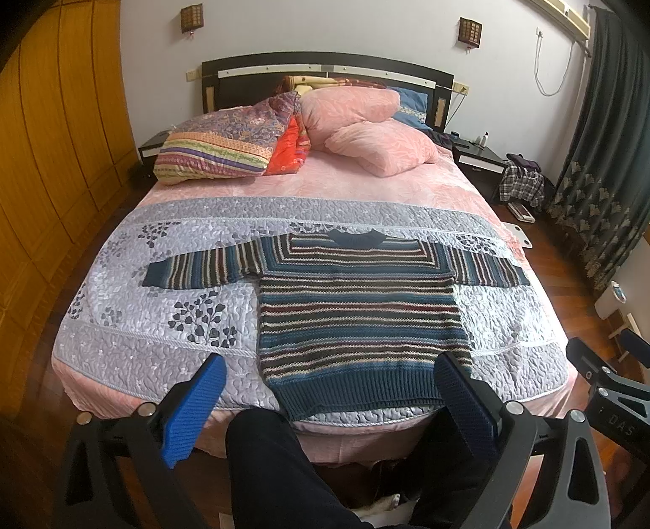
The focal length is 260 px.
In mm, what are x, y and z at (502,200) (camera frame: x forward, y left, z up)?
(1944, -1634, 617)

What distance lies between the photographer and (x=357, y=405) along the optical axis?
0.454 metres

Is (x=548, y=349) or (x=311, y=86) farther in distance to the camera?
(x=311, y=86)

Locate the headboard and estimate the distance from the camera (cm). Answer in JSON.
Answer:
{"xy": [326, 70], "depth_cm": 151.7}

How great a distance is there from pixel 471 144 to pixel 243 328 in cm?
222.2

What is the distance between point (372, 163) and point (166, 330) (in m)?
1.038

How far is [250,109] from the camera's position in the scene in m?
1.068

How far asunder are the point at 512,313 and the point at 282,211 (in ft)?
2.771

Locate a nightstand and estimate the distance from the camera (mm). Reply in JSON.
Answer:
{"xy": [478, 159], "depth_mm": 1647}

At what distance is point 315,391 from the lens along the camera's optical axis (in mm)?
476

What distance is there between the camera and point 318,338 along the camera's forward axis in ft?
1.860

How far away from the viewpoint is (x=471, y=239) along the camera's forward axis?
0.870 m

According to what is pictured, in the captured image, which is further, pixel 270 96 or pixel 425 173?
pixel 270 96

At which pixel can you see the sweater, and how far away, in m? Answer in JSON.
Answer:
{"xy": [360, 313], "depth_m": 0.616}

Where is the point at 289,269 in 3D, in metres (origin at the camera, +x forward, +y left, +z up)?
(0.697, 0.096, -0.015)

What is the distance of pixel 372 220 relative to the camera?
2.948 feet

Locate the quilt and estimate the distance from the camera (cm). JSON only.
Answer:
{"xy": [161, 330], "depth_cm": 54.5}

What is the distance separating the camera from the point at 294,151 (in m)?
1.131

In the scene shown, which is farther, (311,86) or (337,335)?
(311,86)

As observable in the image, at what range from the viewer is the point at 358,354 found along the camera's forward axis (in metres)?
0.535

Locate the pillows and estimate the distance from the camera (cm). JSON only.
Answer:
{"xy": [372, 132], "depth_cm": 110.9}

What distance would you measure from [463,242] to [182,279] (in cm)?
94.2
